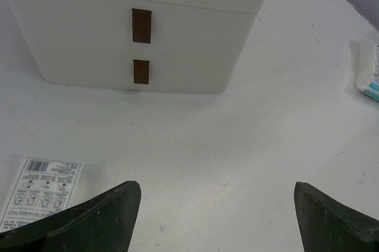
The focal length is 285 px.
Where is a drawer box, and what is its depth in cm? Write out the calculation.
Position in the image: (167, 45)
Edges: (23, 37), (247, 37)
Span in pixels = 247 - 23 = 224 px
Actual span ≈ 26.2 cm
Depth = focal length · actual span / span in pixels = 285 · 26.2 / 224 = 33.3 cm
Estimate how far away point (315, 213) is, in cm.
11.6
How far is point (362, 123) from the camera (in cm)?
51.3
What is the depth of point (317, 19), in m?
0.617
